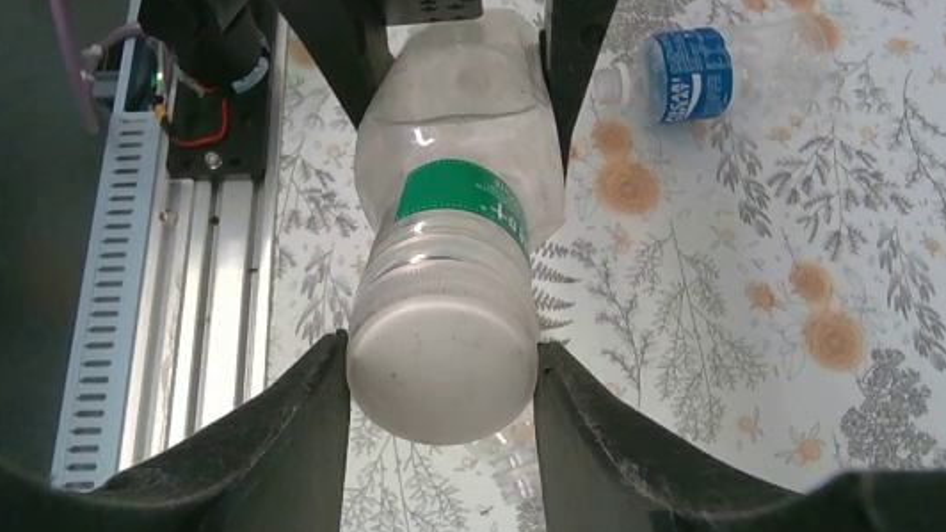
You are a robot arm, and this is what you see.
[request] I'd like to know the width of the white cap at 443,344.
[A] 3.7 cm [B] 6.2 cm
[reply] A
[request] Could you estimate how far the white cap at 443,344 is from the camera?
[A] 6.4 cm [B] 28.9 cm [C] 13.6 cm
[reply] C
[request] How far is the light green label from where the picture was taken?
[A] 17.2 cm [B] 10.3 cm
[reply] A
